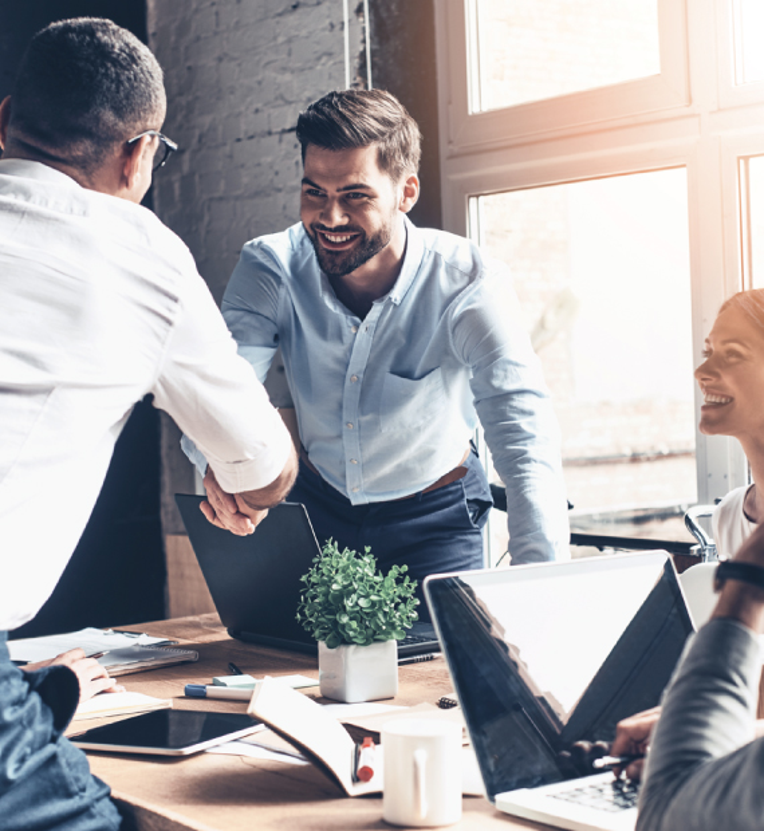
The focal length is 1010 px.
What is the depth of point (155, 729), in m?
1.30
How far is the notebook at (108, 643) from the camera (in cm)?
178.7
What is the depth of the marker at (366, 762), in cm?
116.7
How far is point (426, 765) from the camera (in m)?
1.02
